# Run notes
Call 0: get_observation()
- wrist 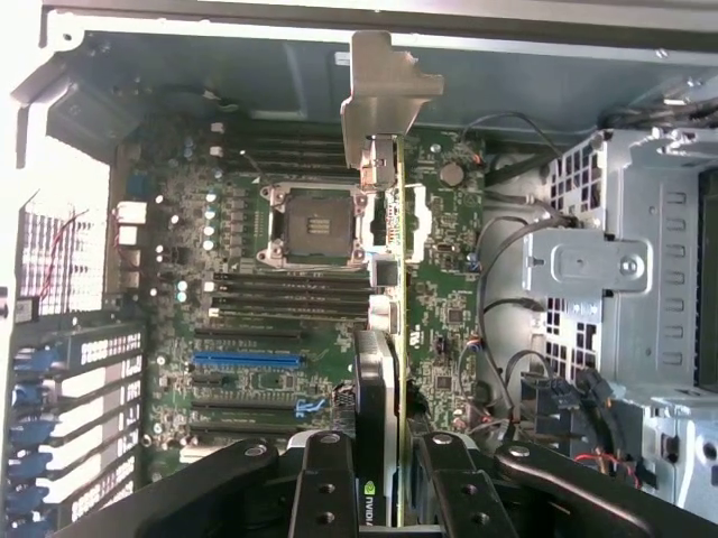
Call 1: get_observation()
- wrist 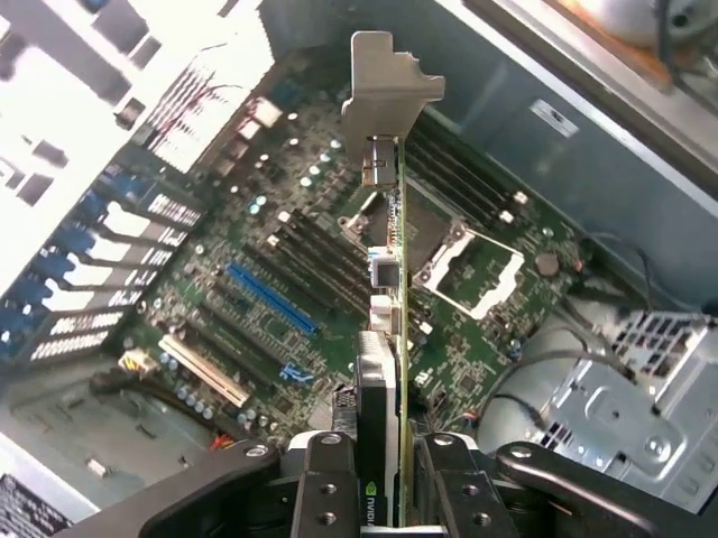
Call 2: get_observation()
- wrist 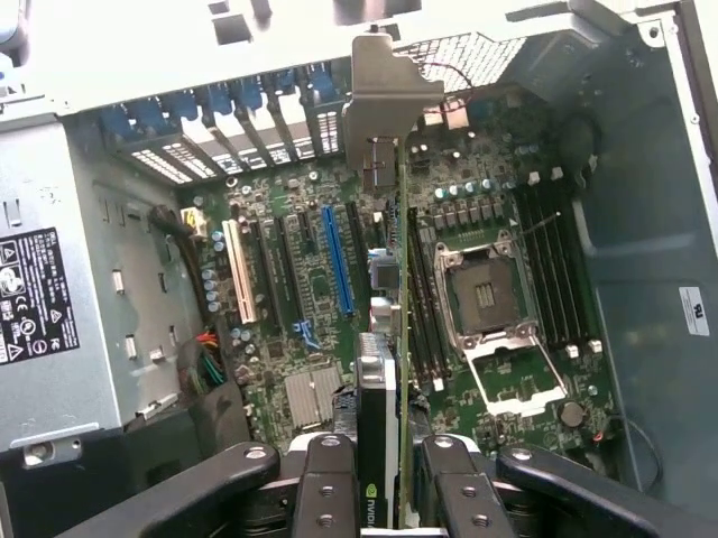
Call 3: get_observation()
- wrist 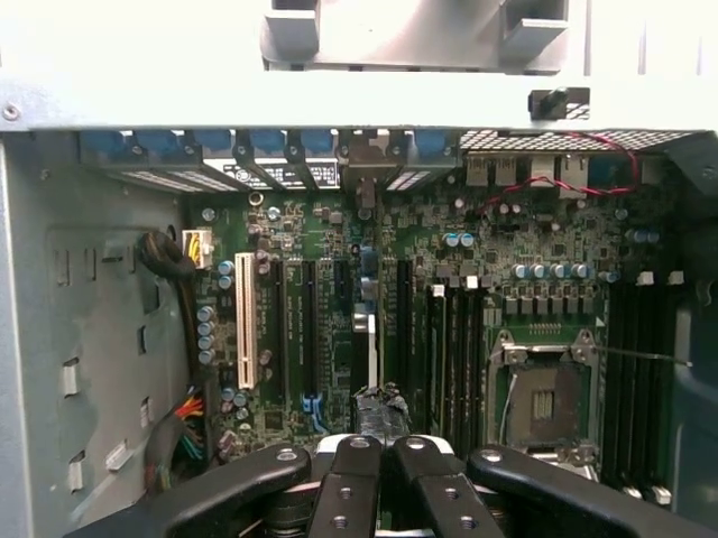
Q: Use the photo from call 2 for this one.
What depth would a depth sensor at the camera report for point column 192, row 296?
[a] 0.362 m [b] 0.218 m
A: a
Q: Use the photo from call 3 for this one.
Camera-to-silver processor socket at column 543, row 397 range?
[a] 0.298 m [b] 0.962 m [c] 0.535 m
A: a
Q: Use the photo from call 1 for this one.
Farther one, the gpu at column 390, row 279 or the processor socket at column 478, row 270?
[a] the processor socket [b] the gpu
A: a
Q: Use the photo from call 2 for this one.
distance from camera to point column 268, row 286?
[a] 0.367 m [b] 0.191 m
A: a
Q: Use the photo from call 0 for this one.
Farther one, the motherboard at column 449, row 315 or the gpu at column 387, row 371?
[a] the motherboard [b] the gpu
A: a
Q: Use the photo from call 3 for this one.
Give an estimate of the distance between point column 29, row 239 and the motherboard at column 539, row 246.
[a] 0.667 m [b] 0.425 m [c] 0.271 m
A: c
